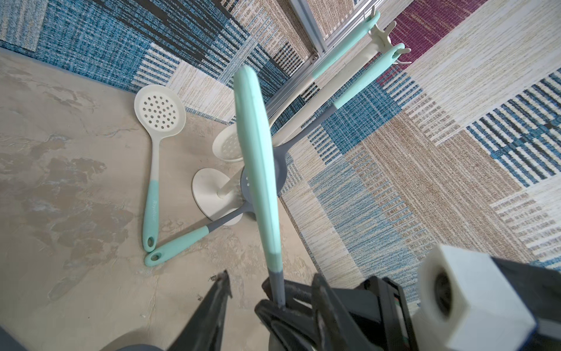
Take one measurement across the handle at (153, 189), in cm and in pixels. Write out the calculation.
True size ≈ 20.2 cm
Edges: (148, 252), (158, 139)
Size in pixels = sqrt((158 - 148)^2 + (252 - 139)^2) = 113 px
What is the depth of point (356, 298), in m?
0.145
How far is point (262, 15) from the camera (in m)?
0.483
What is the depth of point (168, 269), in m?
0.284
